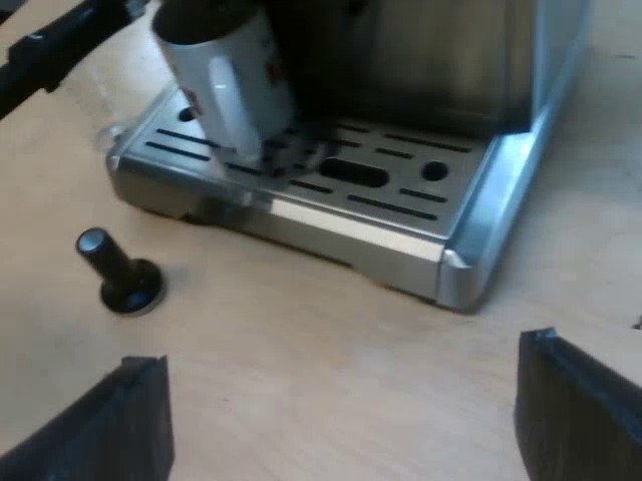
For the surface at (72, 217) and the surface at (565, 400), which is farther from the camera?
the surface at (72, 217)
Which has more distance from the camera: the surface at (115, 178) or the surface at (157, 81)?
the surface at (157, 81)
Give me the depth of the surface at (373, 231). In centimetres, please. No need to be exact. Spell it out.
forty-one centimetres
Along the viewing direction, how far away is the surface at (46, 461)? In centimetres, please. No need to be exact. Spell it out.
seven centimetres
If I'm looking through this camera, how far away is the surface at (234, 441)? In centimetres, please. No need to be exact. Spell it out.
forty centimetres
